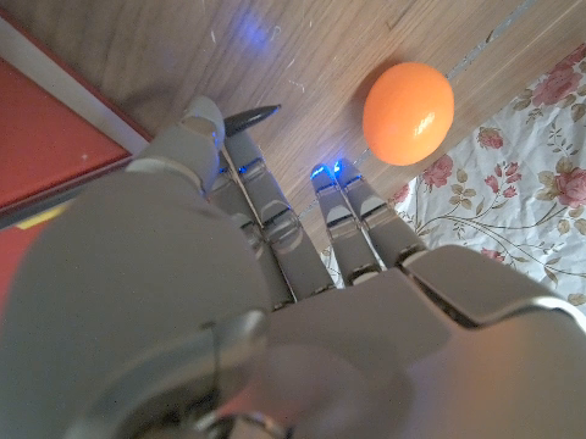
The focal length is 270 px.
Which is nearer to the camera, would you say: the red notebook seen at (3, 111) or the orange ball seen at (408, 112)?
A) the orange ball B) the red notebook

B

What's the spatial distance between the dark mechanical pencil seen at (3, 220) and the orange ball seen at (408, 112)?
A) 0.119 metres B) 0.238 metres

B

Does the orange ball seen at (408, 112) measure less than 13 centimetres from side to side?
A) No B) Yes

B

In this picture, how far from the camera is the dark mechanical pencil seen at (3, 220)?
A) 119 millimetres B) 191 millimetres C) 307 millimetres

A

